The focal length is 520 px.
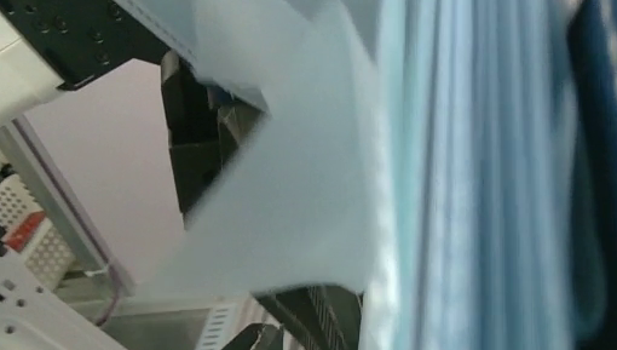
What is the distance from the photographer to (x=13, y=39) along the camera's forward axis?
9.19 inches

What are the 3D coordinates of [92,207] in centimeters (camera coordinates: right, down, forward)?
(-29.4, 4.5, 76.4)

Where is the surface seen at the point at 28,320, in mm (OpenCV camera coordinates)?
(-186, 98, 378)

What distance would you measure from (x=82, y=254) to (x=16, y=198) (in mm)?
390

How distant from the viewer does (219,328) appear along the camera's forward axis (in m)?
0.726

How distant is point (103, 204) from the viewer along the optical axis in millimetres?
756

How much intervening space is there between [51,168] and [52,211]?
0.188ft

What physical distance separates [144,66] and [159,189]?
179mm

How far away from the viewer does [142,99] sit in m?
0.645

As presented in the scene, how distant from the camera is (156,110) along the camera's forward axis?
0.651 metres

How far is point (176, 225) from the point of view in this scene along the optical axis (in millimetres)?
759

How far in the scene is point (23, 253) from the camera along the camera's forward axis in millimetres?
892

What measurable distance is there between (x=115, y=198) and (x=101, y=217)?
0.047 m

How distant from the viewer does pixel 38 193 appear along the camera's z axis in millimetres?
724

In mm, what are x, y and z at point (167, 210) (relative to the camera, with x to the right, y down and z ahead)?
(-188, 48, 742)

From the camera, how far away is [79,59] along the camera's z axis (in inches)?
9.13

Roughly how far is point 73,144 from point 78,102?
67 millimetres
